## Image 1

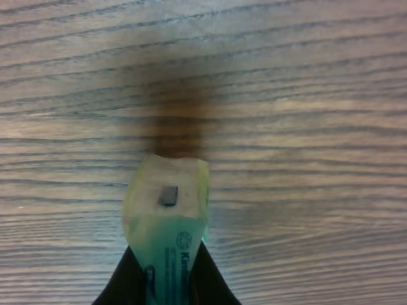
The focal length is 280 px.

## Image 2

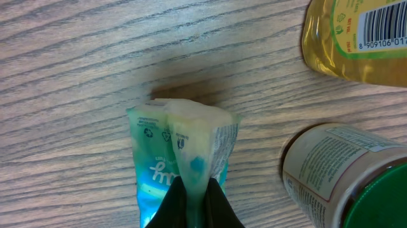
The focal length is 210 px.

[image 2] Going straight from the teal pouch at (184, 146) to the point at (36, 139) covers 112 millimetres.
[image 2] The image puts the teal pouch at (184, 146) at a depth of 82 millimetres.
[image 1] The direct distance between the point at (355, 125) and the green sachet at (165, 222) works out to 113 millimetres.
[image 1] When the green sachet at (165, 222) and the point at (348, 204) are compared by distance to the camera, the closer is the green sachet at (165, 222).
